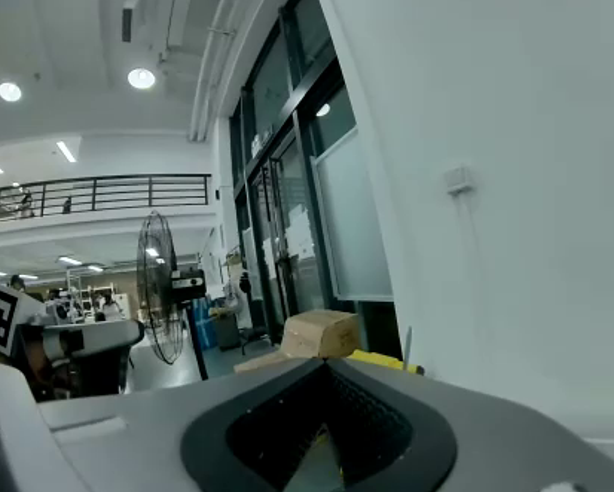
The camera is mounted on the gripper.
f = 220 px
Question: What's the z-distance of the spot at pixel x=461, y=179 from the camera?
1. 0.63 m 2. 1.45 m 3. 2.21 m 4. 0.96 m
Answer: 1

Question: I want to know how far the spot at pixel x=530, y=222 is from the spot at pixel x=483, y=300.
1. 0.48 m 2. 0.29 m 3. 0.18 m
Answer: 2

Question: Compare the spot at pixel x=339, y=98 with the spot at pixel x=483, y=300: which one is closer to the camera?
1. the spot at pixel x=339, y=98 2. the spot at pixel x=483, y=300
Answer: 2

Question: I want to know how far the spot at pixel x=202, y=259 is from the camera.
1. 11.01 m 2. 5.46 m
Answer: 2

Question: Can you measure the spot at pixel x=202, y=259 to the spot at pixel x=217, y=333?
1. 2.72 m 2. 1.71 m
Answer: 1

